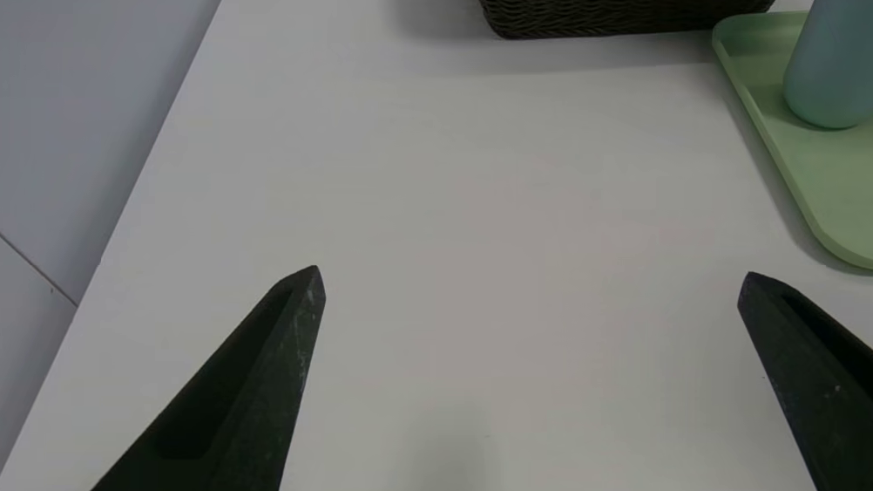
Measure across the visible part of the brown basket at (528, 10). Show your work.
Physical size ≈ 21.7 cm
Edges: (484, 12), (747, 12)
Size in the image = 747 − 484 = 263 px
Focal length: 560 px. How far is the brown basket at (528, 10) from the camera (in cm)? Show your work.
Depth = focal length × physical size / size in the image = 560 × 21.7 / 263 = 46.2 cm
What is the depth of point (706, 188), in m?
0.359
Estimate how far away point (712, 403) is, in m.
0.271
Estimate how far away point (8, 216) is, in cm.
29.2
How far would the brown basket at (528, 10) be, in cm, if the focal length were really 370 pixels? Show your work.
Depth = focal length × physical size / size in the image = 370 × 21.7 / 263 = 30.5 cm
